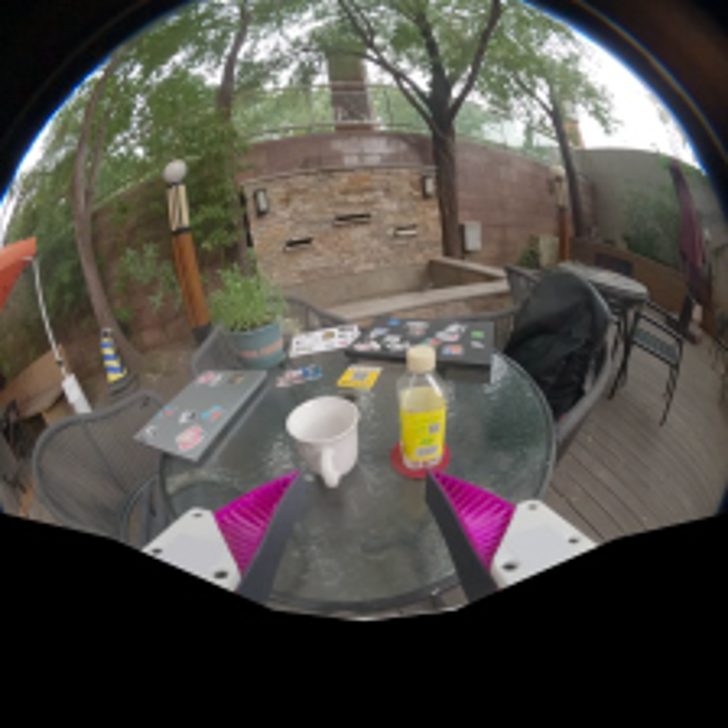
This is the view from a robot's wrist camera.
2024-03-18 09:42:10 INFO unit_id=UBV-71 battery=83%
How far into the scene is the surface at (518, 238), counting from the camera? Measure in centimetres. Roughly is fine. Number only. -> 426
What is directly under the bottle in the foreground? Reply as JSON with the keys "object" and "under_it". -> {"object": "bottle", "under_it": "red coaster"}
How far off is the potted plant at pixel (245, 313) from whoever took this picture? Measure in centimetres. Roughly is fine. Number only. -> 71
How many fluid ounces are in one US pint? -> 16 fluid ounces
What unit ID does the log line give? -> The unit ID in the log line is UBV-71.
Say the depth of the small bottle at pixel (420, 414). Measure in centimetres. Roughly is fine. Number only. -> 34
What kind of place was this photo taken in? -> An outdoor patio
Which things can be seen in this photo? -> There is a white mug, a bottle with a yellow label, laptops with stickers, a potted plant, chairs, trees and a stone wall.
